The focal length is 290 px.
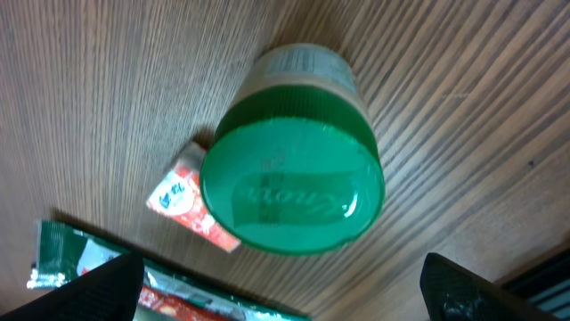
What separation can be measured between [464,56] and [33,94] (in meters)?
0.258

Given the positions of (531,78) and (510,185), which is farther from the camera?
(510,185)

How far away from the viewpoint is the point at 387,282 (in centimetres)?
26.9

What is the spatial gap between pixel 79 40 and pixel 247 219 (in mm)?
144

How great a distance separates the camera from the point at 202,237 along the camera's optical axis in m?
0.258

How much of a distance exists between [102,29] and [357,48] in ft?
0.453

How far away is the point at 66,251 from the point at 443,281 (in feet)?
1.077

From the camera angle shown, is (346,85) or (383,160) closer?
(346,85)

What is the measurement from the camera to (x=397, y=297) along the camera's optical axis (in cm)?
28.3

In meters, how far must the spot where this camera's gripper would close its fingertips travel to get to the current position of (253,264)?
0.193

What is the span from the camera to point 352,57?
15.2cm

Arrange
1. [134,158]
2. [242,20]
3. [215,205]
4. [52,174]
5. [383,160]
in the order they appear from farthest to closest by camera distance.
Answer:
[52,174] > [134,158] > [383,160] > [242,20] > [215,205]

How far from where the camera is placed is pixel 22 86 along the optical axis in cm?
18.3

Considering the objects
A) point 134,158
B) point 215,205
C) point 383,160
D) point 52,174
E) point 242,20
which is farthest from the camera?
point 52,174

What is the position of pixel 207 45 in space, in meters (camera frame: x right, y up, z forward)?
(-0.040, 0.062, 0.156)

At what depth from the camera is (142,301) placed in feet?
0.967

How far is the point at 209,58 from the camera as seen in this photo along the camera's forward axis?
160mm

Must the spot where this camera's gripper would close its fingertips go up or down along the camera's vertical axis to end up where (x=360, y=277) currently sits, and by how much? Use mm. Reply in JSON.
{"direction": "down", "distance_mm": 76}

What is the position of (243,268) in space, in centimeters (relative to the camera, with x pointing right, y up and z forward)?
(-3.8, -10.6, 28.1)

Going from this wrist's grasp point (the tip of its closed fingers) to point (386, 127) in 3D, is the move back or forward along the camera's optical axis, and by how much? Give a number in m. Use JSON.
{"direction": "forward", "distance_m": 0.079}

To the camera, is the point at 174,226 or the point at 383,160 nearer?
the point at 383,160

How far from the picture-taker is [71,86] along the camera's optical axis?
180 millimetres

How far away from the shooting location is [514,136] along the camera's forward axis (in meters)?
0.169

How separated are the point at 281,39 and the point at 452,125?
0.363 ft

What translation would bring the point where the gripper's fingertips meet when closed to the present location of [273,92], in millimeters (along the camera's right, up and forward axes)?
(-3, 58, 3)

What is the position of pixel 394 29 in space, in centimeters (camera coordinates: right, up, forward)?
(5.5, 6.4, 14.2)

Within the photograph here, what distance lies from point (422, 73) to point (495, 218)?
133 millimetres
